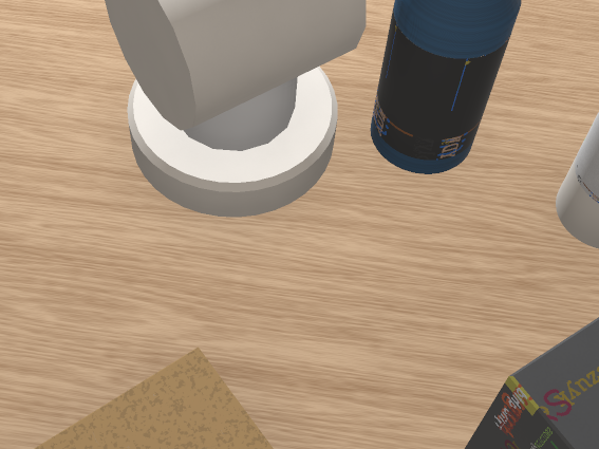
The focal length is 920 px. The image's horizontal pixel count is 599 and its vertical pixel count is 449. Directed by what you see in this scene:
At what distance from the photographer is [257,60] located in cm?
48.2

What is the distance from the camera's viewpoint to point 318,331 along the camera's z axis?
0.538 meters

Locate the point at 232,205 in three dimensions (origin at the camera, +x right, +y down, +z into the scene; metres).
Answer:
(-0.041, -0.012, 0.563)

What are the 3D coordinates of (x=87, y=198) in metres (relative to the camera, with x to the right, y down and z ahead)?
(-0.134, -0.017, 0.580)

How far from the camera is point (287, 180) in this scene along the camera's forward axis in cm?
55.8

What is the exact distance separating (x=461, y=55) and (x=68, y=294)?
0.264m

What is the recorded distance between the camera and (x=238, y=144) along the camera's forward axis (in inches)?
21.96

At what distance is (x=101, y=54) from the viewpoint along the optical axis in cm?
64.7

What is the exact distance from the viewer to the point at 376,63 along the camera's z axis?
2.156 feet

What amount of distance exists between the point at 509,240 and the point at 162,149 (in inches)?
8.79

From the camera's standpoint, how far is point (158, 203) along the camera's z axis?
581mm

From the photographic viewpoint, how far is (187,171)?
552 mm

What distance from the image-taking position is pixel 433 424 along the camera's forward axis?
0.511m

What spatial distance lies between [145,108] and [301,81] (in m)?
0.102

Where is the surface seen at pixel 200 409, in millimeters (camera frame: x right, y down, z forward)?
(-51, 96, 476)
